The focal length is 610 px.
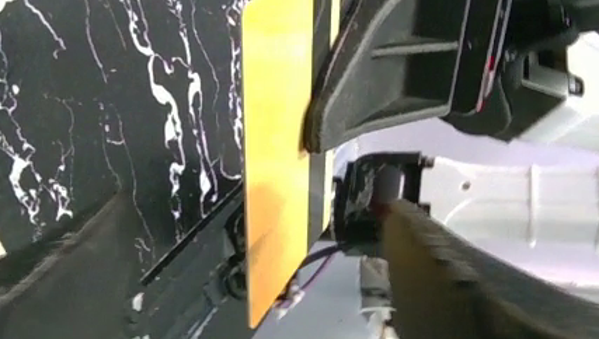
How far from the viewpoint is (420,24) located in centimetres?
19.6

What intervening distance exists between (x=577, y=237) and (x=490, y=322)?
1.440ft

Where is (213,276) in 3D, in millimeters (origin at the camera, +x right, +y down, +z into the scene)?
(-69, 85, 489)

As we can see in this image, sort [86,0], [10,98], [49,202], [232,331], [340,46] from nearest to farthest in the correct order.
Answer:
1. [340,46]
2. [10,98]
3. [49,202]
4. [86,0]
5. [232,331]

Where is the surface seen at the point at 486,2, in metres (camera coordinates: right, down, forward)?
(0.061, -0.055, 0.200)

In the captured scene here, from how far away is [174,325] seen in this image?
17.13 inches

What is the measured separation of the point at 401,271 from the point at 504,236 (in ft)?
1.289

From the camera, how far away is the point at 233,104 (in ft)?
1.702

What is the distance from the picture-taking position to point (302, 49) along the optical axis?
149 millimetres

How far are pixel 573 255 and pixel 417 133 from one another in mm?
257

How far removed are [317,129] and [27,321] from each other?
0.091 m

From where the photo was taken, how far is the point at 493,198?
1.623ft

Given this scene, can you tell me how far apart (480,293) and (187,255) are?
0.379 meters

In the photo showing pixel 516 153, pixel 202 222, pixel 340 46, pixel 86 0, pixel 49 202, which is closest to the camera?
pixel 340 46

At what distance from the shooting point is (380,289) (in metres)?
0.906

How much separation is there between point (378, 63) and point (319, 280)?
564 mm

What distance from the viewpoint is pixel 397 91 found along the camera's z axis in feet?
0.664

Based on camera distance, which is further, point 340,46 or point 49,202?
point 49,202

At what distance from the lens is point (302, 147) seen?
161 millimetres

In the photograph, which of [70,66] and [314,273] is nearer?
[70,66]

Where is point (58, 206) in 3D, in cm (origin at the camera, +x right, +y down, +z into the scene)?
(-13.0, 2.0, 32.2)

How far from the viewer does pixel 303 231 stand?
17.3 cm
